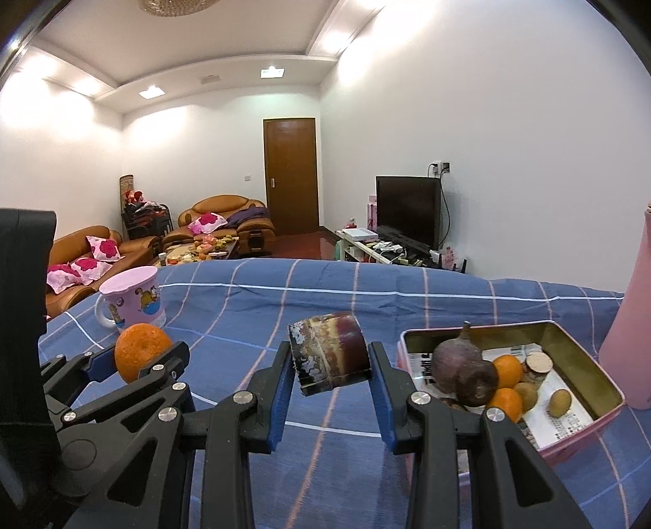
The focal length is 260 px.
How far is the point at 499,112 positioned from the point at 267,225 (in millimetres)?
2851

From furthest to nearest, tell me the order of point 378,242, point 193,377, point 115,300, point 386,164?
point 386,164 > point 378,242 > point 115,300 > point 193,377

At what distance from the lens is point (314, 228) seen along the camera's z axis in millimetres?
4577

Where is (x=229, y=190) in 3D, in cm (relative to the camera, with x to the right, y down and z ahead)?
(-157.6, -124.6, 392.3)

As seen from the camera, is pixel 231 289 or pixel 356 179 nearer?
pixel 231 289

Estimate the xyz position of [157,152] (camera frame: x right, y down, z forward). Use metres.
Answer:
(-2.840, -1.964, 3.350)

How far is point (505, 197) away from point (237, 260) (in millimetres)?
1270

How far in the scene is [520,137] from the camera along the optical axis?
2.782 feet

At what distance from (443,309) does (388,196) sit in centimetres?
176.1

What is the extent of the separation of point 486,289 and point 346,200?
3.143 meters

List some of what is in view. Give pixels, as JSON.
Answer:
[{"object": "pink tin", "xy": [578, 436]}, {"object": "tall pink bottle", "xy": [634, 321]}]

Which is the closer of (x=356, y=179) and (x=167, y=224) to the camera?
(x=356, y=179)

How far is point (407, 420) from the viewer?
64mm

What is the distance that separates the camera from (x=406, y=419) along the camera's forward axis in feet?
0.210

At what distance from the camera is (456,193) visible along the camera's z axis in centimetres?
139.8

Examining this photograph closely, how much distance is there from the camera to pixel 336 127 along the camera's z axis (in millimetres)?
3341

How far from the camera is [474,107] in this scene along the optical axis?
107.5cm

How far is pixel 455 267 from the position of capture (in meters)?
1.148
